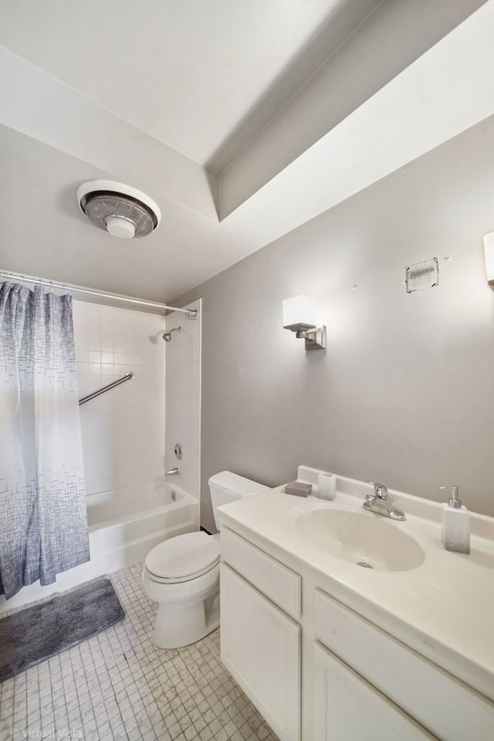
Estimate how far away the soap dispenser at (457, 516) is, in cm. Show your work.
Opposite edges: (455, 486), (455, 553)
Real span ≈ 19.4 cm
Span in the image = 553 − 486 = 67 px
Focal length ≈ 270 px
Distance = focal length × real span ÷ span in the image = 270 × 19.4 ÷ 67 = 78.2 cm
